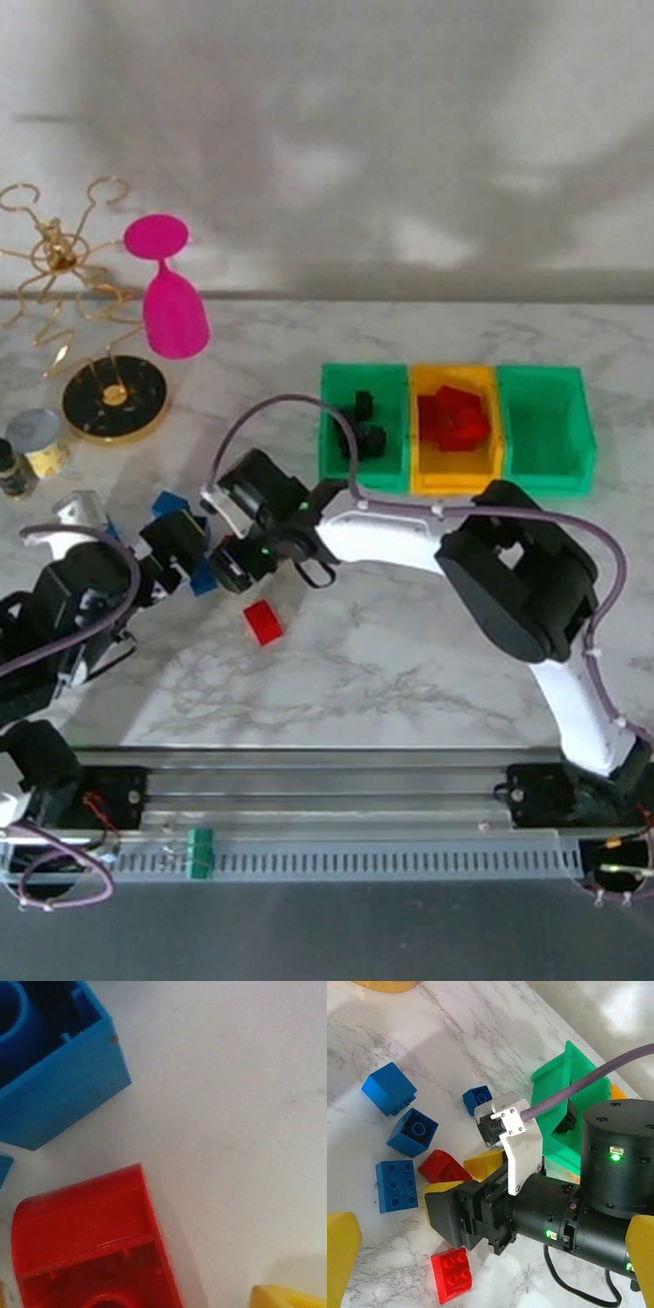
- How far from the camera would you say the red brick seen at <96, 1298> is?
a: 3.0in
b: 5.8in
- a
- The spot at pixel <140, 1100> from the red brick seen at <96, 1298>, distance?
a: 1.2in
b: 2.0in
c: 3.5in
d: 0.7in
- b
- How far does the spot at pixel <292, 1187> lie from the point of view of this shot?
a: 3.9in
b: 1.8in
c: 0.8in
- a
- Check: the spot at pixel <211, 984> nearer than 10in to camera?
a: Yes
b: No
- a
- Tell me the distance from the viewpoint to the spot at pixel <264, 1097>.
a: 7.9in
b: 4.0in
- b
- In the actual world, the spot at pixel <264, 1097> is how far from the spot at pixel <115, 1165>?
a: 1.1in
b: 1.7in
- b
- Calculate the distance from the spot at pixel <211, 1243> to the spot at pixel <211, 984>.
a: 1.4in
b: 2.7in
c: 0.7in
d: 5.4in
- b
